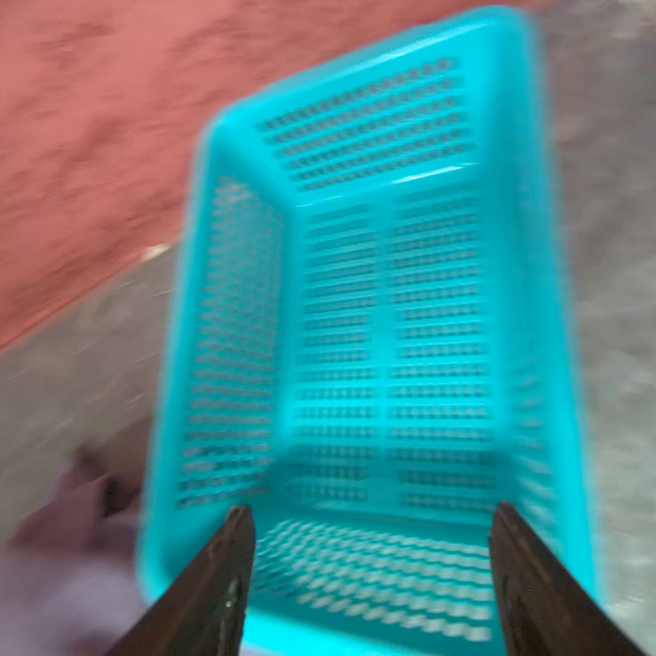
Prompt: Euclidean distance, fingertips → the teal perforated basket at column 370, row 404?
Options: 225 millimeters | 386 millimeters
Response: 225 millimeters

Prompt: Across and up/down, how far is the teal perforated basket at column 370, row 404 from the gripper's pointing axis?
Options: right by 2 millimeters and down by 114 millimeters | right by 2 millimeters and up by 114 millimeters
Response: right by 2 millimeters and down by 114 millimeters

